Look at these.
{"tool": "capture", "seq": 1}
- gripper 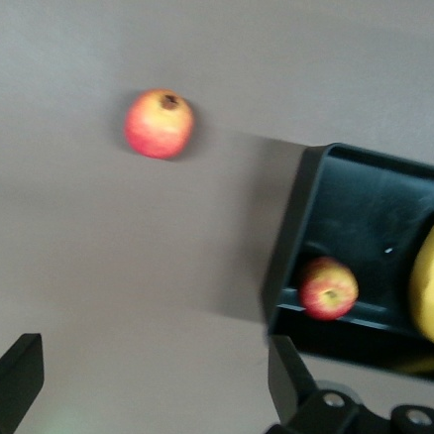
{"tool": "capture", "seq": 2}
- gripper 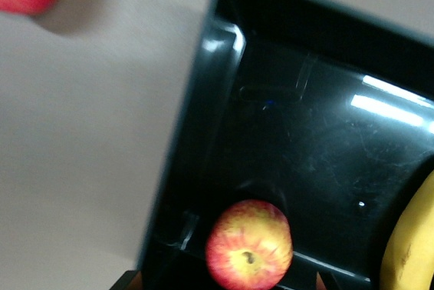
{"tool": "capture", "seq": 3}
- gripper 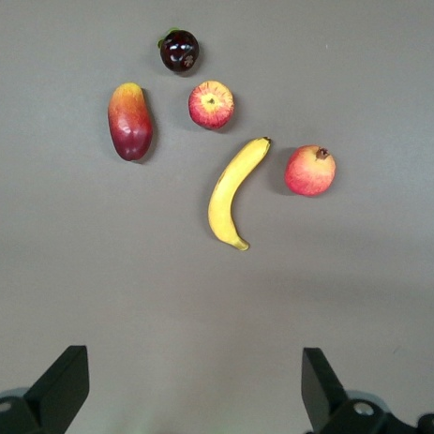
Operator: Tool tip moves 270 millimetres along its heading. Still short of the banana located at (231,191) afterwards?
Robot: yes
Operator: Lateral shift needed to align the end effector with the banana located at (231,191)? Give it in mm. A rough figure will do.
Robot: right: 31 millimetres
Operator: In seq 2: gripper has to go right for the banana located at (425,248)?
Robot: yes
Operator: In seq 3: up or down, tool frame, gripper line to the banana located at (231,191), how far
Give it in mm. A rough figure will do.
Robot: up: 85 millimetres
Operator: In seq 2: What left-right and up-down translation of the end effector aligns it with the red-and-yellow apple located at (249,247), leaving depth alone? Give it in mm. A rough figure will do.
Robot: right: 12 millimetres, up: 3 millimetres
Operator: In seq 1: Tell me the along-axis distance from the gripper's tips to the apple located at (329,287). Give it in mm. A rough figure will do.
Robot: 290 millimetres
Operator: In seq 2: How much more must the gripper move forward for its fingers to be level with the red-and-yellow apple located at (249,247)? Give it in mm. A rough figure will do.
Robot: 61 millimetres
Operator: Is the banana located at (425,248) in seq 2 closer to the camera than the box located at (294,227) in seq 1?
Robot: yes
